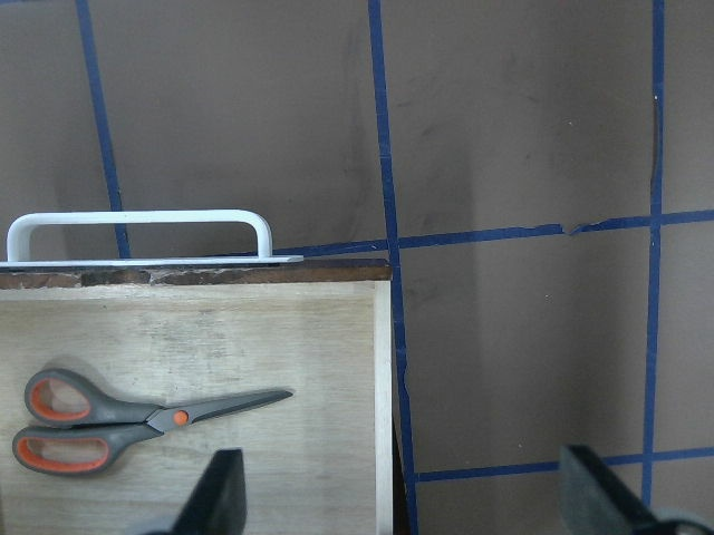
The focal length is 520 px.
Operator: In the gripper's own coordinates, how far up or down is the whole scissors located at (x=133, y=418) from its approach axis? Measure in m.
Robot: It's 0.065 m down in the gripper's frame.
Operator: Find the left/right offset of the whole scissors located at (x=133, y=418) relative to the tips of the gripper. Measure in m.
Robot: About 0.170 m left, I think.
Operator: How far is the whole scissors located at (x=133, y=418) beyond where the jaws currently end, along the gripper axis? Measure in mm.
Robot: Looks like 194 mm.
